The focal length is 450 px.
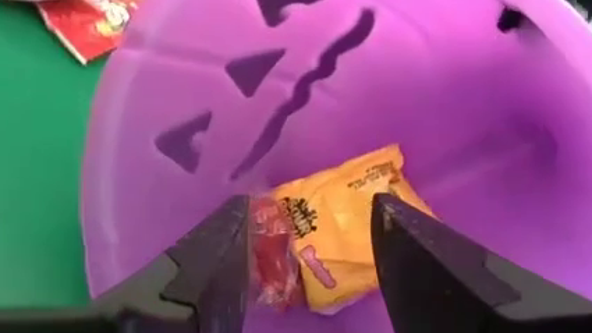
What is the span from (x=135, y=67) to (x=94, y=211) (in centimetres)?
5.7

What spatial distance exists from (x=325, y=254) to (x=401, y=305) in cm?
12.0

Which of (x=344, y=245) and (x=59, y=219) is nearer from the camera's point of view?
(x=59, y=219)

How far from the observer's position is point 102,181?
0.166 meters

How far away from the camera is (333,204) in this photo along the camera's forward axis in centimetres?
21.7

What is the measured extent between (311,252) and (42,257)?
0.115 meters

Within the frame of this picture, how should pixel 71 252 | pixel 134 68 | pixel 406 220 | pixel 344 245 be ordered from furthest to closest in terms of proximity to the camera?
pixel 344 245 → pixel 71 252 → pixel 134 68 → pixel 406 220

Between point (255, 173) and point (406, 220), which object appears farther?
point (255, 173)

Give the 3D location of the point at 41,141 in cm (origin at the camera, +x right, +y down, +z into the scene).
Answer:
(-11.6, -1.1, 19.9)

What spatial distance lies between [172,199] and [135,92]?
5.3 centimetres

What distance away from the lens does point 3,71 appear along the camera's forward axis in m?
0.207

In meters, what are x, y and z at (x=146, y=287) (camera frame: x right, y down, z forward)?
(-0.021, 0.017, 0.063)

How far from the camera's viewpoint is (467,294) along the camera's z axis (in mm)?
68

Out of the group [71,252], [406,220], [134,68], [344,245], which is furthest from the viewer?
[344,245]

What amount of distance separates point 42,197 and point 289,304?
122 millimetres

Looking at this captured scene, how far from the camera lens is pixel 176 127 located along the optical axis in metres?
0.181

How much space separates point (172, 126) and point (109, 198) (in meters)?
0.037

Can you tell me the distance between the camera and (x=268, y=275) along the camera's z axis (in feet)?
0.706

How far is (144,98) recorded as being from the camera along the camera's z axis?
163 mm

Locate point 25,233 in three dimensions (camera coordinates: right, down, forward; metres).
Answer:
(-0.107, 0.026, 0.174)

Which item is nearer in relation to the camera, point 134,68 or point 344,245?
point 134,68

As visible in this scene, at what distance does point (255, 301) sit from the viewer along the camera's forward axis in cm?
21.6

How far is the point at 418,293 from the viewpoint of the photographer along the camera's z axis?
8.8 centimetres
